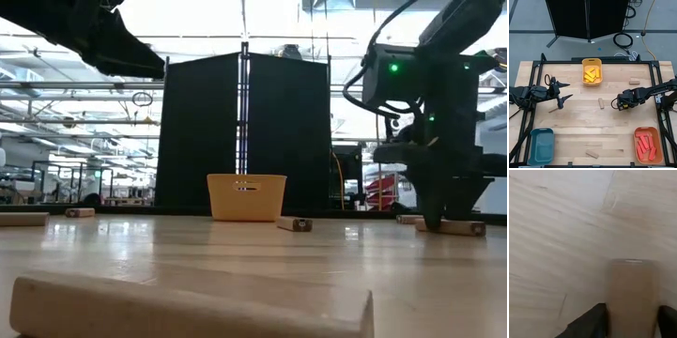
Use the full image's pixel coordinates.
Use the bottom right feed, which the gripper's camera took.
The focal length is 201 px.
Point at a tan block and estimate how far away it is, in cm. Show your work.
Pixel: (630, 302)
Opposite edges: (608, 321), (656, 324)
Span in pixels = sqrt((656 - 608)**2 + (324 - 321)**2) = 48 px
Actual span ~ 2.3 cm
Distance = focal length * actual span / span in pixels = 201 * 2.3 / 48 = 9.6 cm
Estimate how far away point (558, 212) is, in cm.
9.7
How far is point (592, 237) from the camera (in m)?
0.10
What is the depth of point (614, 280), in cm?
9.4
